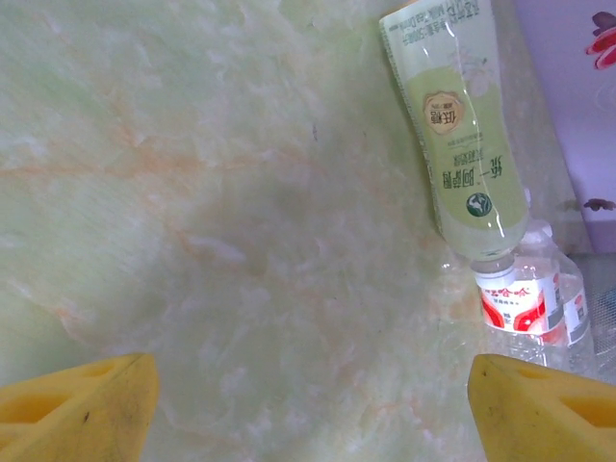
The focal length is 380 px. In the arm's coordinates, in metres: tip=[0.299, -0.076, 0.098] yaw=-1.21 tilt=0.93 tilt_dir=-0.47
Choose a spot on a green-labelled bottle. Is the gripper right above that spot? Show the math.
Green-labelled bottle: at (457, 144)
Where the gripper would land: (170, 310)
Offset right in the image ~ 0.163 m
Offset up in the image ~ 0.094 m
Image right, in the arm's axes = (cos(yaw), sin(yaw)) = (cos(-1.21), sin(-1.21)) = (0.353, -0.936)
Image up, in the arm's axes = (-sin(yaw), cos(yaw)) = (0.936, 0.353)
Move = offset right * image right + offset up * image up = 0.163 * (0.353, -0.936) + 0.094 * (0.936, 0.353) = (0.146, -0.119) m
New position = tip + move = (0.299, -0.076) + (0.146, -0.119) = (0.445, -0.195) m
Length of the move = sqrt(0.146**2 + (-0.119)**2) = 0.188 m
Lined up (within 0.02 m)? 0.188 >= 0.02, so no
